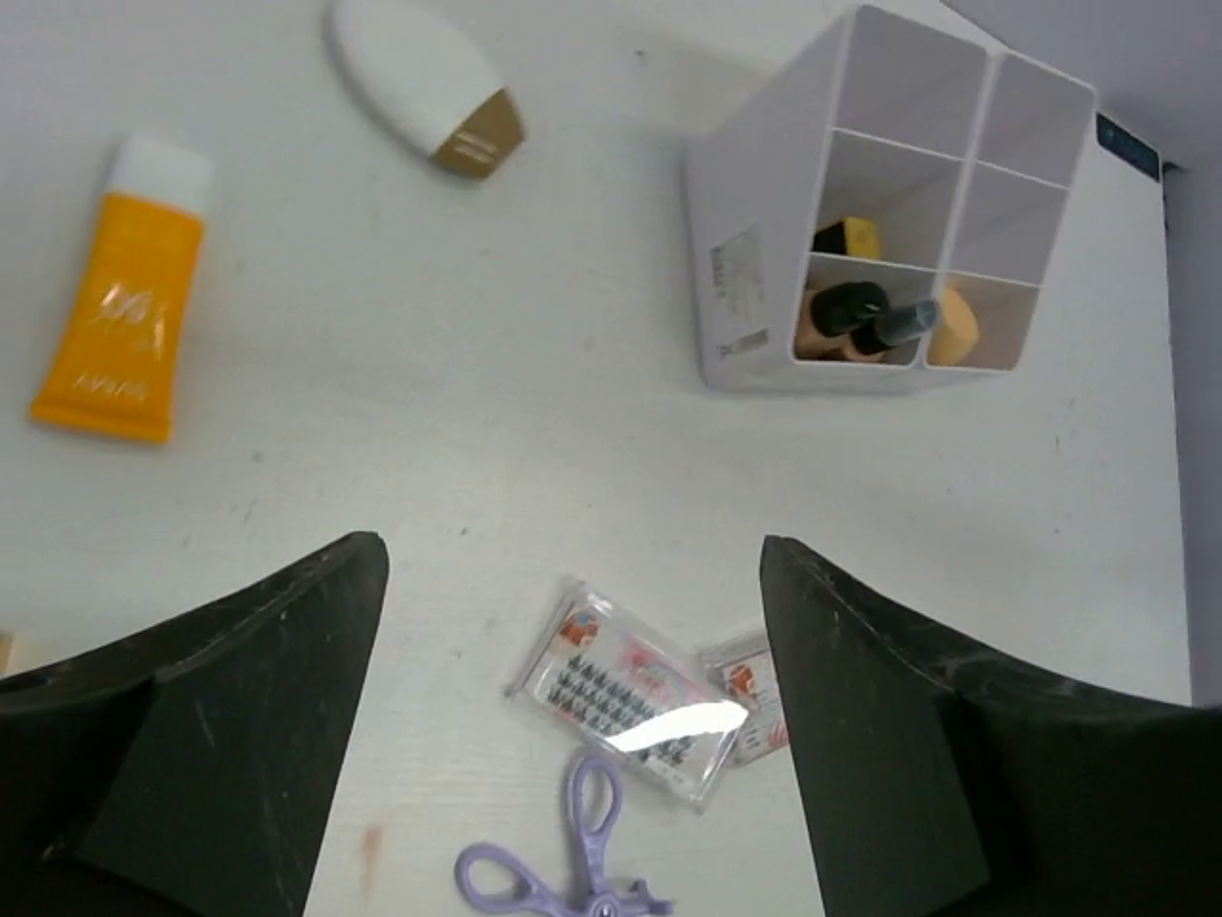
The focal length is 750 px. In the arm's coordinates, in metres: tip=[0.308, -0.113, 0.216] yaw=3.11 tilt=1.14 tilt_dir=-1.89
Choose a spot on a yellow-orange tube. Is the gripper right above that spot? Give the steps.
Yellow-orange tube: at (125, 316)
Spot straight below the gripper: (342, 572)
Error right in the picture ≈ -0.088 m
Error up in the picture ≈ 0.091 m
Picture right, in the arm's axes = (cos(yaw), sin(yaw)) = (cos(3.11), sin(3.11)) = (-1.000, 0.032)
Picture up, in the arm's axes = (-sin(yaw), cos(yaw)) = (-0.032, -1.000)
Move = error right · picture right + error up · picture up = -0.088 · (-1.000, 0.032) + 0.091 · (-0.032, -1.000) = (0.085, -0.094) m
New position = tip + move = (0.308, -0.113) + (0.085, -0.094) = (0.393, -0.207) m
Length of the move = √(0.085² + (-0.094)²) = 0.127 m
Lined up (within 0.02 m)? 0.127 ≥ 0.02, so no
